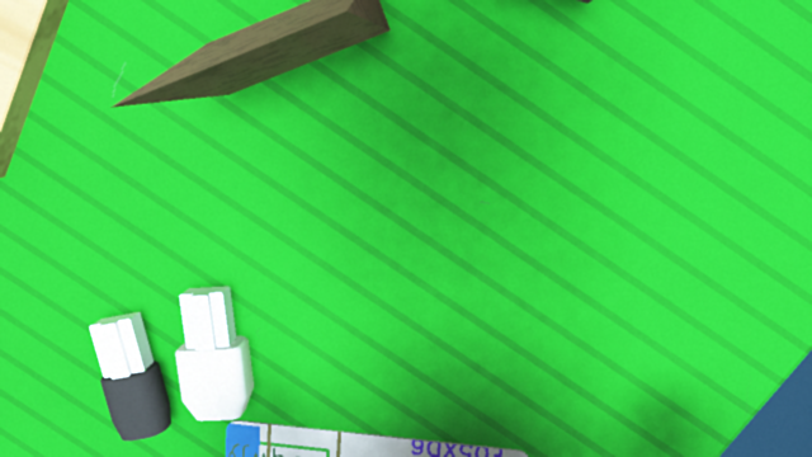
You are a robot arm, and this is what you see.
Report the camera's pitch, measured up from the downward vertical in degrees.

13

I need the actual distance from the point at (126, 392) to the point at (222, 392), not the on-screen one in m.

0.026

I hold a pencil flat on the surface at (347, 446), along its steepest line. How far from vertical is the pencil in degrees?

90

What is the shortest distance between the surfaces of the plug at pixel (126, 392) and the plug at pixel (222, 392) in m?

0.006

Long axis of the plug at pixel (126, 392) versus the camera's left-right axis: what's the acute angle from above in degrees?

78

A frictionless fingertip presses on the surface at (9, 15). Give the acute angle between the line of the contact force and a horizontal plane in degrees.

90

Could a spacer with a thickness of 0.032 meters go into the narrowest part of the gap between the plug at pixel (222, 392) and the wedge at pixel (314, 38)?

yes

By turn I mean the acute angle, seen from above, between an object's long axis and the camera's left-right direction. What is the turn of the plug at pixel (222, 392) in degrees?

85

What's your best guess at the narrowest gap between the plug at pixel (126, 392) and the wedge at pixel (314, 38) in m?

0.065

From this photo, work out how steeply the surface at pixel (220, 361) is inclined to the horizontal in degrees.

0

